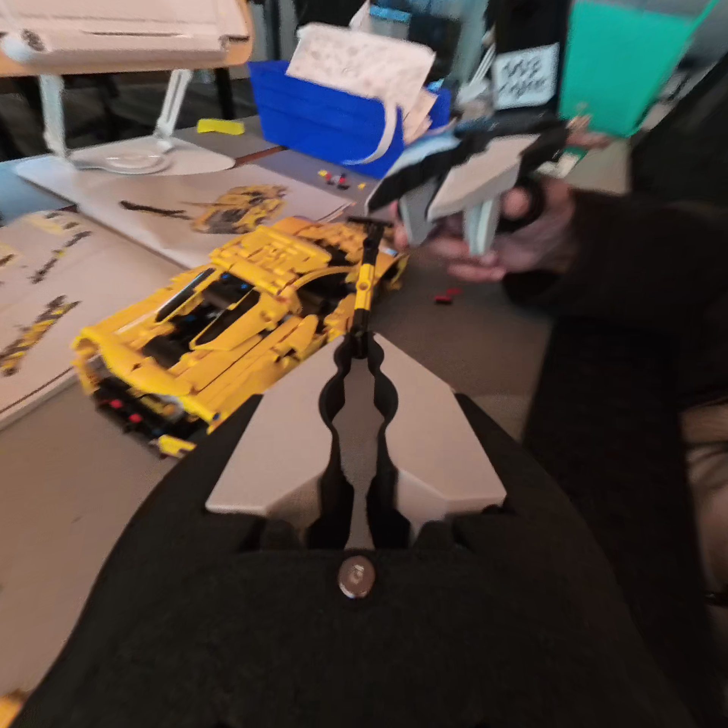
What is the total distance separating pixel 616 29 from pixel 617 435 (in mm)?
1323

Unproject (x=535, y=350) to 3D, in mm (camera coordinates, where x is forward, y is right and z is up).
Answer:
(286, 160, 12)

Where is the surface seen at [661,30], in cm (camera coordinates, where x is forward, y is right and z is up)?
(83.9, 81.7, 91.6)

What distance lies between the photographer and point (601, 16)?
874mm

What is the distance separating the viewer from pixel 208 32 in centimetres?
35.2

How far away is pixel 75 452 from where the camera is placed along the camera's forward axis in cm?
18.0

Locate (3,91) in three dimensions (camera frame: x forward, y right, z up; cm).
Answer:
(202.2, -238.9, 180.4)

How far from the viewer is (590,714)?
0.123 feet

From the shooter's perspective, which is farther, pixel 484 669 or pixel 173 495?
pixel 173 495

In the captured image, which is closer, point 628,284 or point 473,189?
point 473,189

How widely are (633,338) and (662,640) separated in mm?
235

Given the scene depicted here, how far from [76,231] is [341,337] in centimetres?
31.8

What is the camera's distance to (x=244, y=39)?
390 millimetres

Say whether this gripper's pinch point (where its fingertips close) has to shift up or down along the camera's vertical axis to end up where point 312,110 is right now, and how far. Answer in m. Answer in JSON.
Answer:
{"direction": "up", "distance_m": 0.386}

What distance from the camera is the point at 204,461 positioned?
7.4 centimetres

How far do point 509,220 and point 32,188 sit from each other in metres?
0.52

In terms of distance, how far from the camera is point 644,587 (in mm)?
152

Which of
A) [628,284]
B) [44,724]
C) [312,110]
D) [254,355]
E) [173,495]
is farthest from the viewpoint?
[312,110]

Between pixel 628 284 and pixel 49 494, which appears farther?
pixel 628 284

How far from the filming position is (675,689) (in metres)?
0.13

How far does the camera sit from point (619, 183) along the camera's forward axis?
0.67m

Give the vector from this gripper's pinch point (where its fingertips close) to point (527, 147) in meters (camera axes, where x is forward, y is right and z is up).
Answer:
(0.020, 0.093, 0.108)

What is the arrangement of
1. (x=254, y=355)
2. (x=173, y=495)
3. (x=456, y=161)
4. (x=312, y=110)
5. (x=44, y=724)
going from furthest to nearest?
(x=312, y=110)
(x=456, y=161)
(x=254, y=355)
(x=173, y=495)
(x=44, y=724)

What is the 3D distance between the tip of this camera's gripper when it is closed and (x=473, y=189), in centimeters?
9.3

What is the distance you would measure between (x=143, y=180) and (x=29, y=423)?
0.996 ft

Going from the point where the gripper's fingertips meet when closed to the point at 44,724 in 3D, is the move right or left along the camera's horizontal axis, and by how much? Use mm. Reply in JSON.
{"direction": "left", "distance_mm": 41}

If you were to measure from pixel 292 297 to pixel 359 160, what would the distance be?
0.42 meters
